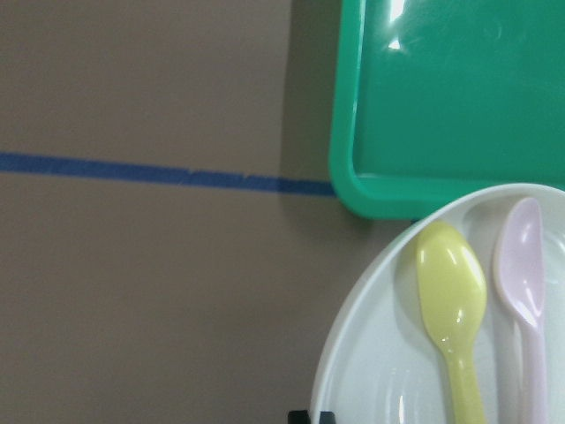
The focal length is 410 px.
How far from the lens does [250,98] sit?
9.98 inches

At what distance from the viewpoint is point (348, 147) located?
239mm

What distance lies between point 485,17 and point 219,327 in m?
0.287

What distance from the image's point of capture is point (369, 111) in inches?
10.80

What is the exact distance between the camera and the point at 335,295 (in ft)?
0.952

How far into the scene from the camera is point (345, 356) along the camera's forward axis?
16.5 cm

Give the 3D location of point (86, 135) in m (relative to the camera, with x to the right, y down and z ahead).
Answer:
(-0.109, -0.043, 0.228)

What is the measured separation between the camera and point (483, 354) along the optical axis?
193mm

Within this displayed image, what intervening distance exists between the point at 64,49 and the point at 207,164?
97mm

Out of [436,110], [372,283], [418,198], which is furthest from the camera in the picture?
[436,110]

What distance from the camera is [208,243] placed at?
0.258 meters

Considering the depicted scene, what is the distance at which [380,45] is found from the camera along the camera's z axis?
271 millimetres

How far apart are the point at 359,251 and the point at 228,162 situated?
0.113m

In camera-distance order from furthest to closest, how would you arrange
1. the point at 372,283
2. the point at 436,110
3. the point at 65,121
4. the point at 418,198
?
1. the point at 436,110
2. the point at 418,198
3. the point at 65,121
4. the point at 372,283

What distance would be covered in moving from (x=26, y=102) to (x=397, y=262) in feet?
0.676

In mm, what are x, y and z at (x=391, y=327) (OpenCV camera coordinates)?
(47, 49, 177)

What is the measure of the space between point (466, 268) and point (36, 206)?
22.2cm

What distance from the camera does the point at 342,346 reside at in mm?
165

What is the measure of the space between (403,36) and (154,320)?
9.70 inches

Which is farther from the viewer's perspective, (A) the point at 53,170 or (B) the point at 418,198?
(B) the point at 418,198

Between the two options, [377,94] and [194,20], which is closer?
[194,20]

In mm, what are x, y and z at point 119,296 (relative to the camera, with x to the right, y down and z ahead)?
(-97, 49, 245)
